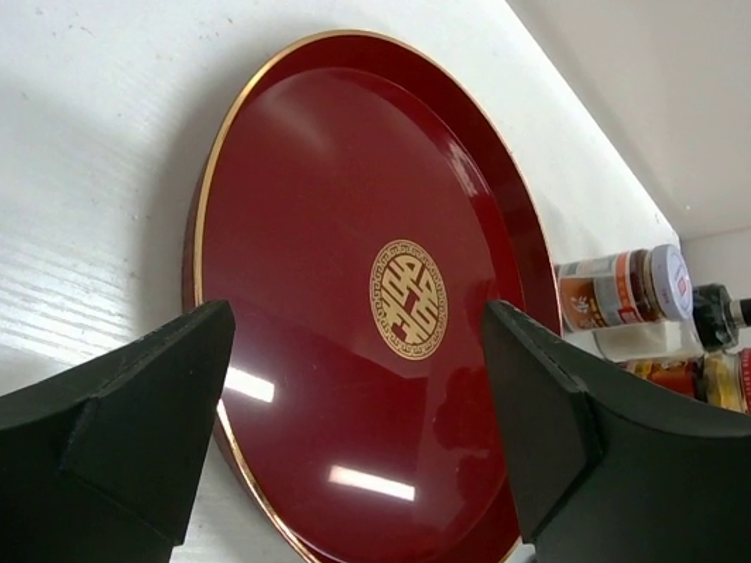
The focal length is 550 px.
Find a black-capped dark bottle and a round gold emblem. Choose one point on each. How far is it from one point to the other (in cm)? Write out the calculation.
Black-capped dark bottle: pixel (719, 315), depth ~ 45.5 cm
Round gold emblem: pixel (408, 304), depth ~ 31.9 cm
Gap in the image plane ~ 26.9 cm
Depth gap = 45.5 - 31.9 = 13.6 cm
Straight-line distance = sqrt(gap in the image plane**2 + depth gap**2) = sqrt(26.9**2 + 13.6**2) = 30.1 cm
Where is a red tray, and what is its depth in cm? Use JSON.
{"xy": [362, 216], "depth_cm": 30.5}
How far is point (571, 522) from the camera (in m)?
0.086
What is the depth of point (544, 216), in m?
0.491
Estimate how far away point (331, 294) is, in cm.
27.6
